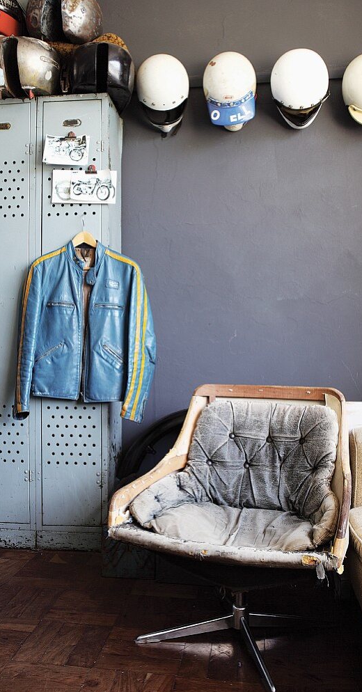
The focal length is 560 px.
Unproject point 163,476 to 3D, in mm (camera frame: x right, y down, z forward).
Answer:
(-69, 510, 2189)

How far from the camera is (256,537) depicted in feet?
6.31

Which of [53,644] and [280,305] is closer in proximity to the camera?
[53,644]

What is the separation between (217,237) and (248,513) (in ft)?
4.70

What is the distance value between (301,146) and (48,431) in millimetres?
1929

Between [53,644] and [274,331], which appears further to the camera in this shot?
[274,331]

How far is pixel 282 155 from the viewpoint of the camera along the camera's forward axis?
2.86m

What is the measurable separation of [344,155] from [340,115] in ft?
0.65

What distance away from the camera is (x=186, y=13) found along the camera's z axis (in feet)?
9.62

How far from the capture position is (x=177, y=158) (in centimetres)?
294

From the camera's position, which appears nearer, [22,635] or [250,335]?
[22,635]

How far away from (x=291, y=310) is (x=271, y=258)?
11.3 inches

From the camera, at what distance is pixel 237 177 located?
2.89 metres

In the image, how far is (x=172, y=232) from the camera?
294cm

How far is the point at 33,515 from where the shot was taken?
110 inches

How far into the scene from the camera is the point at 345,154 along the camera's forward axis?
2.81 m

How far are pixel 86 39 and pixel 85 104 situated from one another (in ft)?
1.05

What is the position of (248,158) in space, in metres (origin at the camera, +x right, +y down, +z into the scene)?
(0.35, -0.97, 2.88)

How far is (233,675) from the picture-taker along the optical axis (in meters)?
1.83

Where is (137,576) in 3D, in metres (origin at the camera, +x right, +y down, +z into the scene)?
(-0.20, 1.05, 2.55)

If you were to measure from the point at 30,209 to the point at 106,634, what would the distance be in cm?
193
